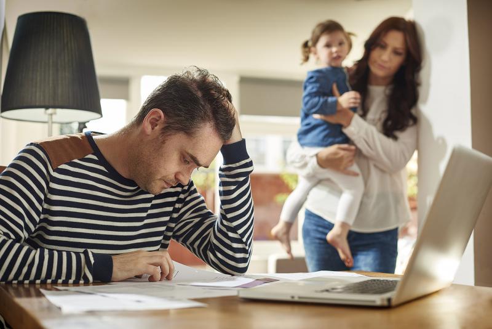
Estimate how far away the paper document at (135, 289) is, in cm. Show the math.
Edge pixels: (59, 286), (218, 297)
True span ≈ 25.7 cm
Span in pixels = √((218 - 59)² + (297 - 286)²) = 159 px
Focal length ≈ 560 px
Distance = focal length · true span / span in pixels = 560 · 25.7 / 159 = 90.5 cm
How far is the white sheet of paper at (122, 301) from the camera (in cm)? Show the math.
Edge pixels: (47, 299), (203, 305)
True span ≈ 21.1 cm
Span in pixels = √((203 - 47)² + (305 - 299)²) = 156 px
Distance = focal length · true span / span in pixels = 560 · 21.1 / 156 = 75.7 cm
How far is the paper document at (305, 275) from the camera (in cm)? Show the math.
Edge pixels: (245, 275), (365, 275)
True span ≈ 25.4 cm
Span in pixels = 365 - 245 = 120 px
Distance = focal length · true span / span in pixels = 560 · 25.4 / 120 = 118.5 cm
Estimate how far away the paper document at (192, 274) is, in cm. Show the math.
Edge pixels: (131, 280), (270, 278)
True span ≈ 28.0 cm
Span in pixels = √((270 - 131)² + (280 - 278)²) = 139 px
Distance = focal length · true span / span in pixels = 560 · 28.0 / 139 = 112.8 cm
